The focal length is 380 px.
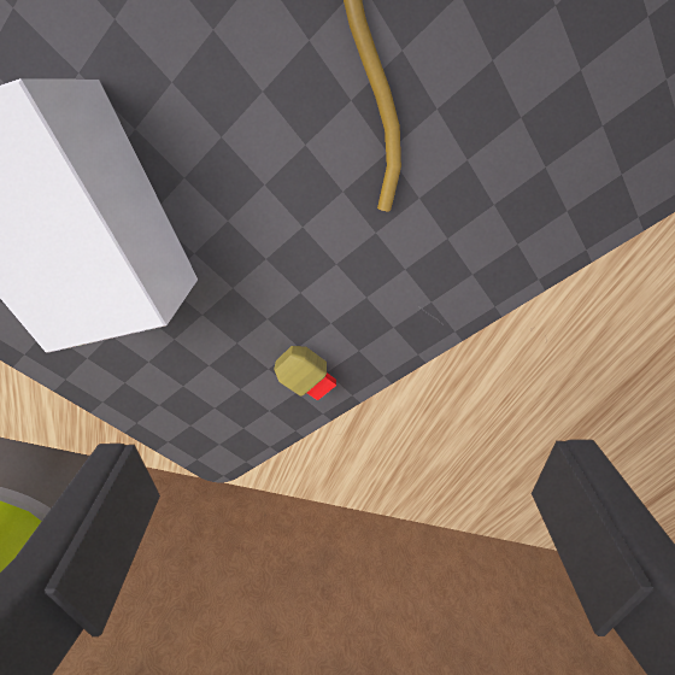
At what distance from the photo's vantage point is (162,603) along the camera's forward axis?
0.358 m

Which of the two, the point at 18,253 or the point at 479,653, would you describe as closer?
the point at 18,253

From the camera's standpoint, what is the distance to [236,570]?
40.2cm

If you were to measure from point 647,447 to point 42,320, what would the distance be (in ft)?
1.089

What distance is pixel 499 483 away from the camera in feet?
0.860

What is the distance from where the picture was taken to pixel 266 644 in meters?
0.361

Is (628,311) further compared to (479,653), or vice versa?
(479,653)

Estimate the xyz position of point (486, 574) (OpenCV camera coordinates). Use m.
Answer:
(0.198, 0.314, 0.503)

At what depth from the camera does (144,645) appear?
0.330 meters

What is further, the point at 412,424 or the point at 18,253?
the point at 412,424

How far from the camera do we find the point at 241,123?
0.455 feet

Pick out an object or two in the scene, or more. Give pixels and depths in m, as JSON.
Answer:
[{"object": "block", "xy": [81, 219], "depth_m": 0.117}, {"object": "plug", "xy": [304, 373], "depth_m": 0.188}]

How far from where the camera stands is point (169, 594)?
14.36 inches

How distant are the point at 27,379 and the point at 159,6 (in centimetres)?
18.9

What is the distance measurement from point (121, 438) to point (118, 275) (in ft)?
0.477

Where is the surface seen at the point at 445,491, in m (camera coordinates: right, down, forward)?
(0.076, 0.108, 0.266)

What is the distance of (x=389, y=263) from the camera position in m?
0.170

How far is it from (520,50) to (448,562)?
1.791 feet
